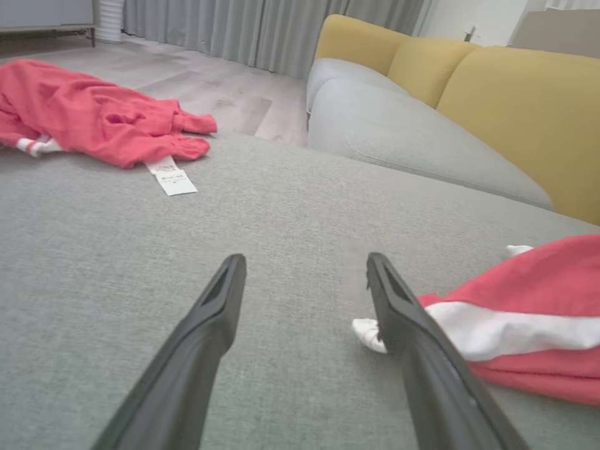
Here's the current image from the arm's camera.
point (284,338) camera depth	17.4 cm
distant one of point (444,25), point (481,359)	Point (444,25)
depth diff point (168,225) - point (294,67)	-327.6 cm
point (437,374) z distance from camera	6.2 cm
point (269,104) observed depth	220.6 cm
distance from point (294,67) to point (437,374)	389.0 cm
